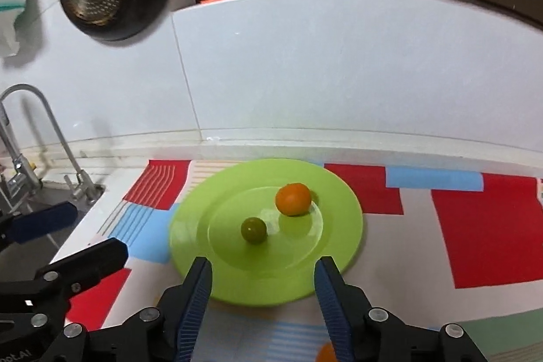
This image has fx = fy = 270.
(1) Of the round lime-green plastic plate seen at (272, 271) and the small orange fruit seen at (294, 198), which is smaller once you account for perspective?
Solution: small orange fruit
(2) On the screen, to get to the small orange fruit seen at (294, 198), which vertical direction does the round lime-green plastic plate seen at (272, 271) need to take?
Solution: up
